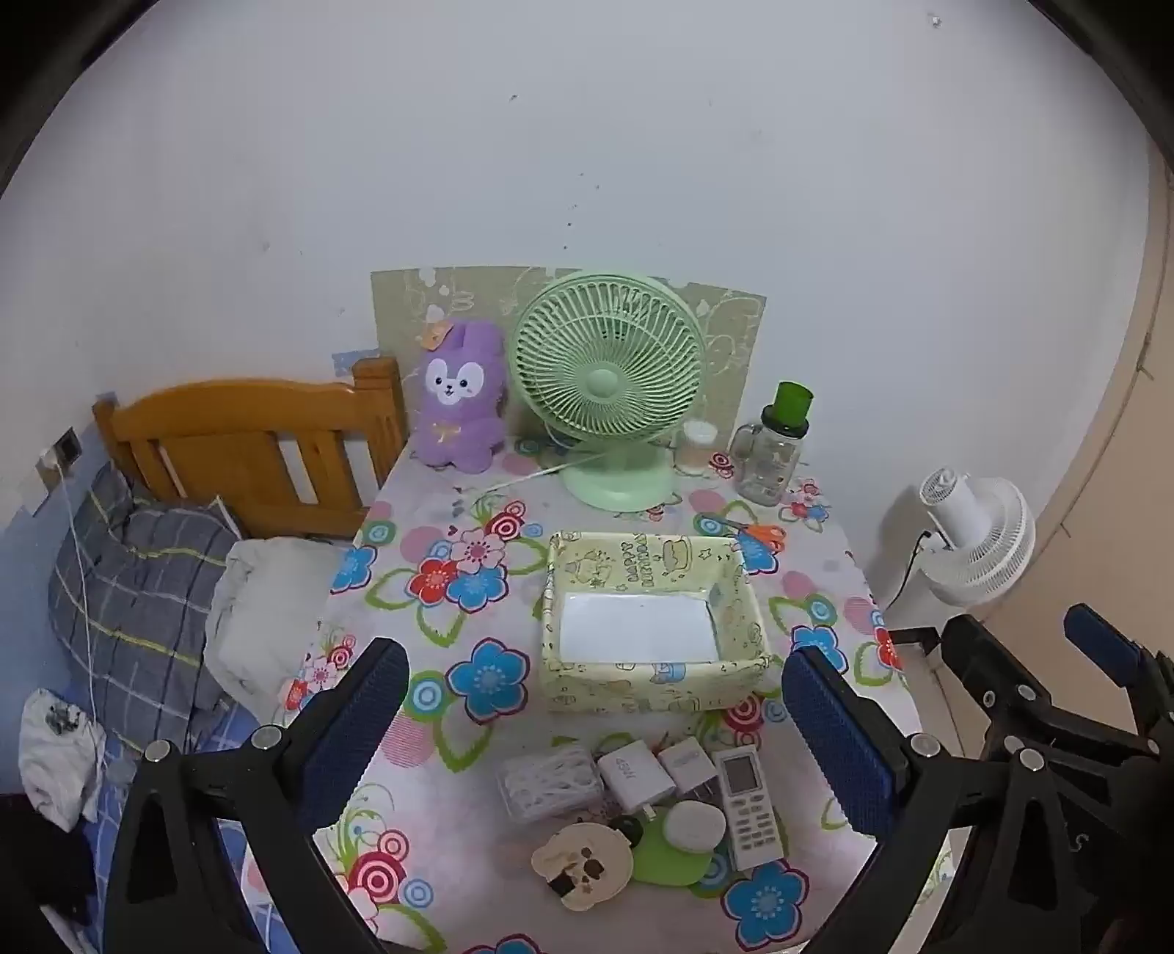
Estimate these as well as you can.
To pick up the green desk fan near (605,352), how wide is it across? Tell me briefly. Close to 207 millimetres.
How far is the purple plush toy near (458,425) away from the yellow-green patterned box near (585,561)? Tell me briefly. Straight line: 293 millimetres.
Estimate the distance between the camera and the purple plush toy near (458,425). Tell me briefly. It's roughly 615 millimetres from the lens.
